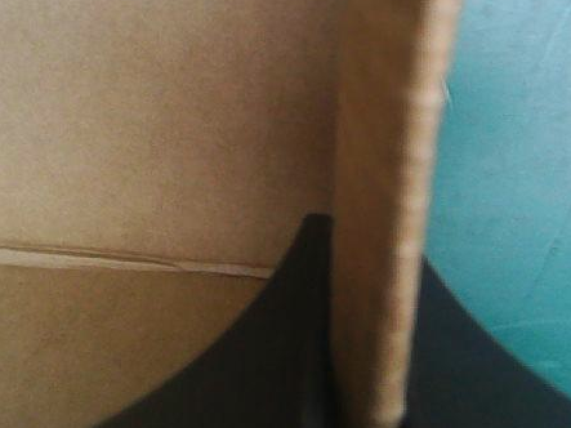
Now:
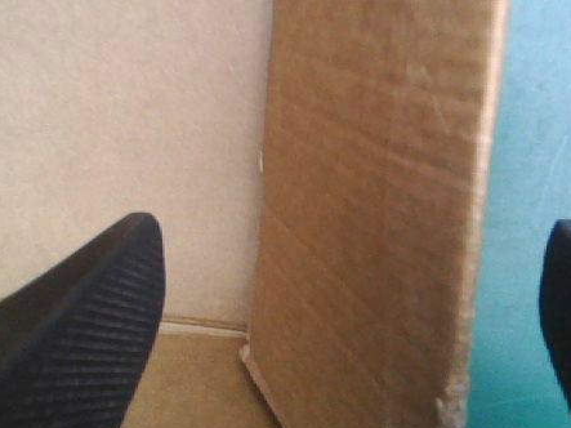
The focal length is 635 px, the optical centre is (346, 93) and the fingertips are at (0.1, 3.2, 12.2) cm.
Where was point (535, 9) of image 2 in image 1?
out of view
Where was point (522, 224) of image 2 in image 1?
[509, 121]
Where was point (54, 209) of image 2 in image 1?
out of view
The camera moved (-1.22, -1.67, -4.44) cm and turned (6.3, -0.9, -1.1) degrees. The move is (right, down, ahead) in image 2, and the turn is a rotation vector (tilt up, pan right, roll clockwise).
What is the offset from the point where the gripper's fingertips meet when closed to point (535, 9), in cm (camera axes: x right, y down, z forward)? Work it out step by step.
Same point in image 1: out of view, so can't triangulate
Depth: about 20.3 cm
Right of the camera = (x - centre x) * depth / focal length = (535 - 346) * 20.3 / 635 = 6.0 cm
Down from the camera = (y - centre y) * depth / focal length = (9 - 93) * 20.3 / 635 = -2.7 cm
Offset = (right, down, depth) - fingertips = (6.0, -2.7, 20.3) - (0.1, 3.2, 12.2) = (5.9, -5.9, 8.1) cm
Between the fingers? no
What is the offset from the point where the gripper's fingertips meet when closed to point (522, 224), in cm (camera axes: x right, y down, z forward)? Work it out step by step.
Same point in image 1: (509, 121)
Lens distortion: small
With the camera's turn undone = (509, 121) rotated by (-6.3, 0.9, 1.1) degrees = (520, 195)
Disparity in y = 195 - 224 = -29 px
Pixels from centre = 195 - 93 = 102 px
Depth = (focal length * move down - pixels from centre * move ahead) / disparity = (635 * (-1.67) - 102 * (-4.44)) / (-29) = (-1060.45 - (-452.88)) / (-29) = -607.57 / (-29) = 21.0 cm
Right of the camera = (x - centre x) * depth / focal length = (522 - 346) * 21.0 / 635 = 5.8 cm
Down from the camera = (y - centre y) * depth / focal length = (224 - 93) * 21.0 / 635 = 4.3 cm
Offset = (right, down, depth) - fingertips = (5.8, 4.3, 21.0) - (0.1, 3.2, 12.2) = (5.7, 1.1, 8.8) cm
Between the fingers? no
